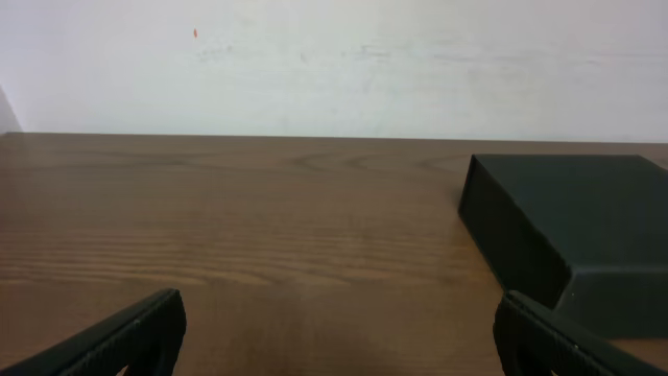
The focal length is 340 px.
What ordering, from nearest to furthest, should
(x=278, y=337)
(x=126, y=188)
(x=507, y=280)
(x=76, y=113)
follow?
(x=278, y=337)
(x=507, y=280)
(x=126, y=188)
(x=76, y=113)

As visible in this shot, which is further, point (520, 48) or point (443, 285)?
point (520, 48)

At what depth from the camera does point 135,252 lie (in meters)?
0.34

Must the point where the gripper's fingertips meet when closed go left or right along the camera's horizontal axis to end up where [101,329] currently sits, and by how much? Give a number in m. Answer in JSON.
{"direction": "left", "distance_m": 0.047}

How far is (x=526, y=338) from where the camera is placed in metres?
0.08

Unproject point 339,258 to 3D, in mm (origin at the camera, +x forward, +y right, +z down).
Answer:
(346, 4, 71)

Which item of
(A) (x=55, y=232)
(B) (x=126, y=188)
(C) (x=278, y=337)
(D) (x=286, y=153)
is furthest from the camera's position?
(D) (x=286, y=153)

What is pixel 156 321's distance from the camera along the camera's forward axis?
0.08 m

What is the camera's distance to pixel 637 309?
25.4 cm

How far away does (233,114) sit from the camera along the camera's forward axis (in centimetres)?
61.8

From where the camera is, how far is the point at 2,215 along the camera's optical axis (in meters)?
0.39

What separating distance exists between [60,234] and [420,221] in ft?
1.31

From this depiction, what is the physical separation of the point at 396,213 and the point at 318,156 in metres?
0.18

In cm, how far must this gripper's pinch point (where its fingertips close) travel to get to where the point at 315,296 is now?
21.9

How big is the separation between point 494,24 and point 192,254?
0.56m

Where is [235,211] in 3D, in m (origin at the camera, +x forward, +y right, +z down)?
(0.410, -0.122, 0.028)

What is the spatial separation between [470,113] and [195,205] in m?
0.49

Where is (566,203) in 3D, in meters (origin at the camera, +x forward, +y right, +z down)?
(0.301, 0.206, 0.013)

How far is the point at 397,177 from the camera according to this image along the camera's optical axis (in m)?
0.49

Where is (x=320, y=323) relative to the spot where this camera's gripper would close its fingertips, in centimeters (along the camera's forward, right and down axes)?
(18.5, -1.2, 7.8)

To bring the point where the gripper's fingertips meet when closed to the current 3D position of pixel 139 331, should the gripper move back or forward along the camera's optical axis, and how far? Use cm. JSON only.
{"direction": "back", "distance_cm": 1.9}

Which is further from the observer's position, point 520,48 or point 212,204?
point 520,48

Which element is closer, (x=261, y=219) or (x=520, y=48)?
(x=261, y=219)

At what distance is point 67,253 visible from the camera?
13.29 inches

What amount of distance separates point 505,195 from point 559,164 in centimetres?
10.5

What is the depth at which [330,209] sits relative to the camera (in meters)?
0.42

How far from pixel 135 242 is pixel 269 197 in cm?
15.8
